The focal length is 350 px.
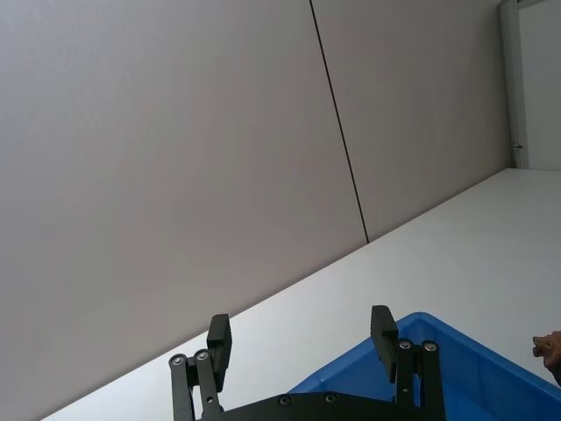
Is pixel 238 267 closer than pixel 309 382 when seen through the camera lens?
No

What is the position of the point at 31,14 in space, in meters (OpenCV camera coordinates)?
(-0.289, -0.220, 0.394)

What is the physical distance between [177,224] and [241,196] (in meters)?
0.105

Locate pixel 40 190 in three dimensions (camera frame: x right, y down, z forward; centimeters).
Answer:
(-29.7, -1.8, 42.1)

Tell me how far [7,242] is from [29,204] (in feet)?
0.168

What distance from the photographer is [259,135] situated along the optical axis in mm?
538

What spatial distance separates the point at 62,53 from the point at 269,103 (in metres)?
0.276

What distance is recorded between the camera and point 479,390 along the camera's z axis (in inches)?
11.62

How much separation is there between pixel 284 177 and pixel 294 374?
0.293 metres

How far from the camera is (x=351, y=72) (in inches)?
23.35

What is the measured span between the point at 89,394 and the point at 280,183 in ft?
1.347

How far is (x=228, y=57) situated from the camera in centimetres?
49.9

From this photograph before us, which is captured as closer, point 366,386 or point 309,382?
point 309,382

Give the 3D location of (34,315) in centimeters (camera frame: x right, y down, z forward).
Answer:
(-31.5, 14.0, 43.6)

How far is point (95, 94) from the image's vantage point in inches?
17.04

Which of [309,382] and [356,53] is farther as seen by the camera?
[356,53]

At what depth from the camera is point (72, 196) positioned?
0.437 meters

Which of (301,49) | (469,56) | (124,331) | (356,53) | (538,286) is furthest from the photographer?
(469,56)

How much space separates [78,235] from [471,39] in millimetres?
796

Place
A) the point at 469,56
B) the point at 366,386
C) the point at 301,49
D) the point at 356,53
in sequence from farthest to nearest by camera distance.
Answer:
the point at 469,56 → the point at 356,53 → the point at 301,49 → the point at 366,386

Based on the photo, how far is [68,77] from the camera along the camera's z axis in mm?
418

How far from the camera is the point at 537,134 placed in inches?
28.31

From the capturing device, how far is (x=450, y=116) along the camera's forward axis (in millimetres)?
710
